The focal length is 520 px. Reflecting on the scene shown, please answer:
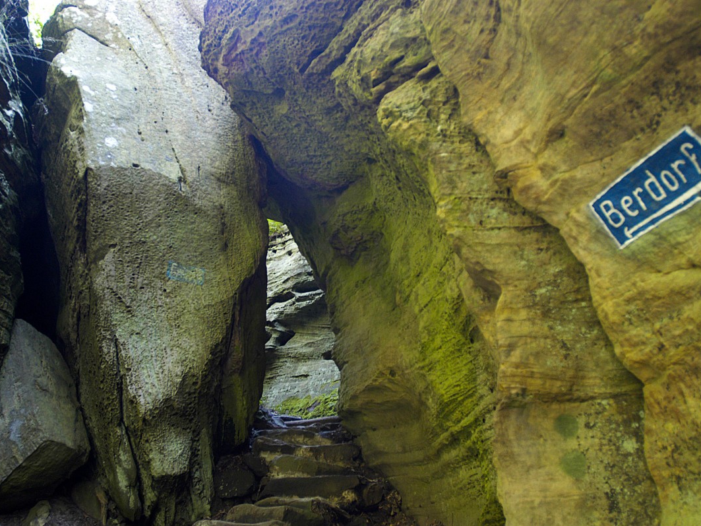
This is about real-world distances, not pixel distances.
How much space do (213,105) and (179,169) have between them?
1.66 metres

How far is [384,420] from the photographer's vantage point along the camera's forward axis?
5561mm

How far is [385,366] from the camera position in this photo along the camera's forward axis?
5291 mm

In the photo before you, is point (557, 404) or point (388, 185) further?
point (388, 185)

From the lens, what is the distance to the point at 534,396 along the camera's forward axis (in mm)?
3096

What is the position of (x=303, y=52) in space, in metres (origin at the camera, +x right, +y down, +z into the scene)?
(-0.50, -2.22, 5.51)

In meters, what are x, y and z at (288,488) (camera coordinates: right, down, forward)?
(-0.63, 2.29, 5.30)

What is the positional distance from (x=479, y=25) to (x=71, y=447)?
5.03 m

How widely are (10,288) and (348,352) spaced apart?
146 inches

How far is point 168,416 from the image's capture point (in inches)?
195

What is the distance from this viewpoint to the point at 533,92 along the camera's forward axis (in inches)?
119

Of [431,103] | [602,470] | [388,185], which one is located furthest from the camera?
[388,185]

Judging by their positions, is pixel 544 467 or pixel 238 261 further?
pixel 238 261

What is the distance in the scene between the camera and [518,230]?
336 centimetres

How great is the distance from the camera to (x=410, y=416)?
5181 millimetres

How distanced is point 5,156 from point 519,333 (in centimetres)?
569

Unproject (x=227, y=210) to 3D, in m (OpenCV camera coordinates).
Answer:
(-1.53, -0.66, 6.47)

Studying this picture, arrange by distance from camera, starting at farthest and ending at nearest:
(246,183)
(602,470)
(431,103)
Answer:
1. (246,183)
2. (431,103)
3. (602,470)

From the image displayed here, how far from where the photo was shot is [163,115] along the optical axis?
6.77m

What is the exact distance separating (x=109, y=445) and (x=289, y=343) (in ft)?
21.8

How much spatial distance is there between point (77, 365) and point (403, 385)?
3.45 meters

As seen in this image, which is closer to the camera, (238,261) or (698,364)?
(698,364)

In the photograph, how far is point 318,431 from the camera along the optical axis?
664 cm
